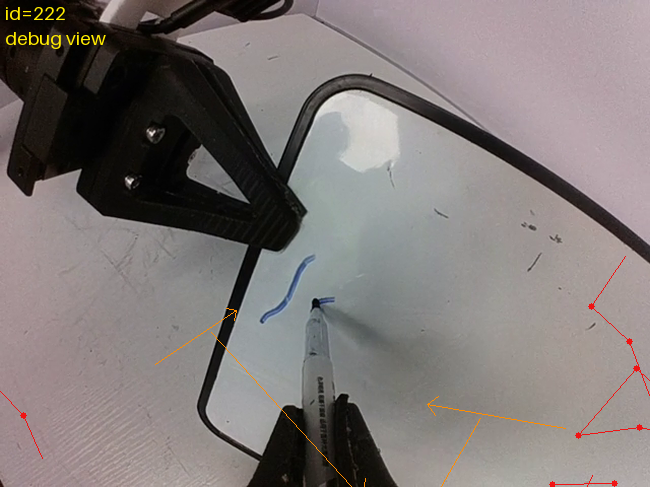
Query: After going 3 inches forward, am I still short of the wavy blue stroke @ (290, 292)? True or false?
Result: False.
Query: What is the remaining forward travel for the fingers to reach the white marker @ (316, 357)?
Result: About 0.6 inches.
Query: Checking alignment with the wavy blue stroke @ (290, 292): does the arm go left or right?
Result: Left.
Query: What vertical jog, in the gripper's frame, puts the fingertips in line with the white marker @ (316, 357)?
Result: Up: 0.5 inches.
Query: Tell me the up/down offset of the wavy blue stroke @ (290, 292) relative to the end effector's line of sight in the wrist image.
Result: Up: 0.4 inches.
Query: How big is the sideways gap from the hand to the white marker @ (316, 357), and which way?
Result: Left: 0.1 inches.
